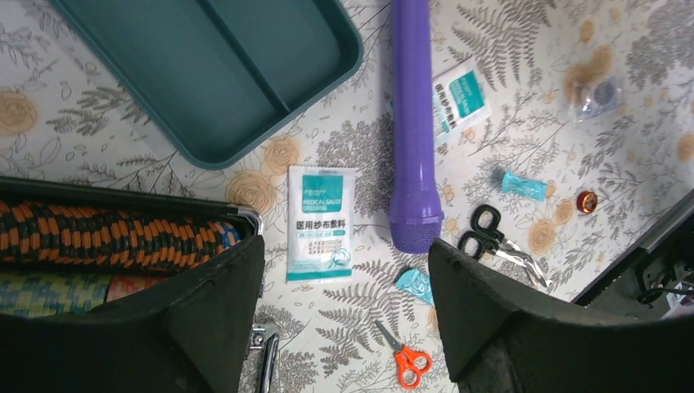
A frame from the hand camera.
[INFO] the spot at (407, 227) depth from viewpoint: 11.5 in.
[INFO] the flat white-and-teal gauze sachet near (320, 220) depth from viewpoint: 12.0 in.
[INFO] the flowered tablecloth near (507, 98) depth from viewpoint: 13.9 in.
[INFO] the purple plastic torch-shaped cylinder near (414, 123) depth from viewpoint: 11.3 in.
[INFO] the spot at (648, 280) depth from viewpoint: 18.5 in.
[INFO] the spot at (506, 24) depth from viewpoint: 13.4 in.
